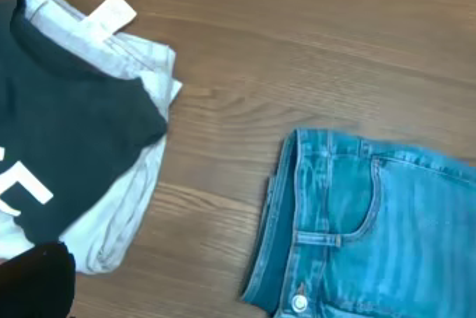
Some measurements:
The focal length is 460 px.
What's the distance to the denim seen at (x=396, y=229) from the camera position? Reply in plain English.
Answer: The image puts the denim seen at (x=396, y=229) at a depth of 19.6 inches.
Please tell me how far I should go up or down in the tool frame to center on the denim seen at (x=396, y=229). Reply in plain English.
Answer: The gripper's vertical error to the denim seen at (x=396, y=229), expressed in its own frame, is 10.5 inches down.
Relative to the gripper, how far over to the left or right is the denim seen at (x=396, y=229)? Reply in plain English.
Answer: The side offset from the fingertips to the denim seen at (x=396, y=229) works out to 4.5 inches to the right.
